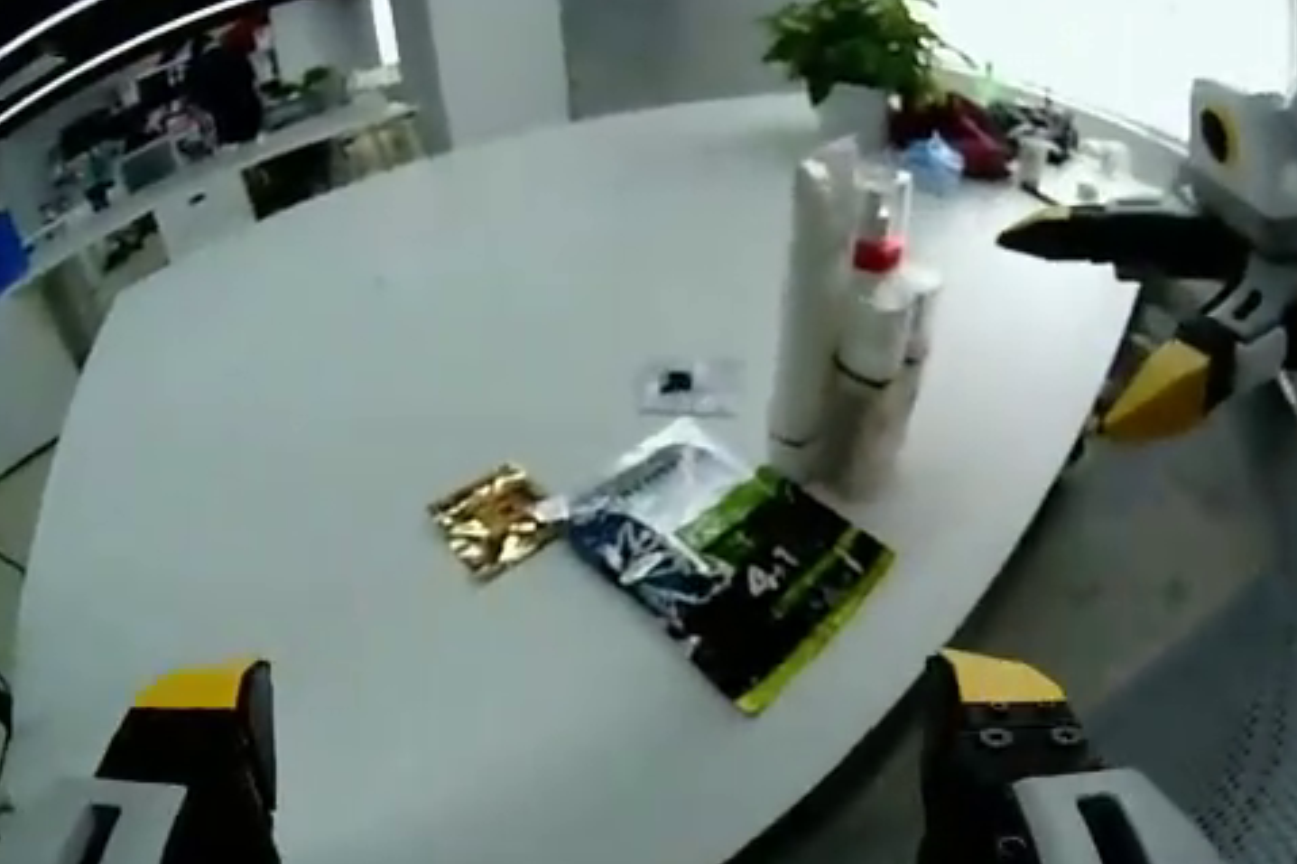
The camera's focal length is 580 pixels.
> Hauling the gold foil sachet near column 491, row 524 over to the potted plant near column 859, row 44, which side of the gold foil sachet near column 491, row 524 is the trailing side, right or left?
Left
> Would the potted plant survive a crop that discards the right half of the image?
No
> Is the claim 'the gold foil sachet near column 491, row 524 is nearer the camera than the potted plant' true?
Yes
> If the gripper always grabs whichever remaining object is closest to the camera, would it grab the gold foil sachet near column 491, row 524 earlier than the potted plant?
Yes
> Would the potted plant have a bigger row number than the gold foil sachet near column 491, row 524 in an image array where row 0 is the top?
No
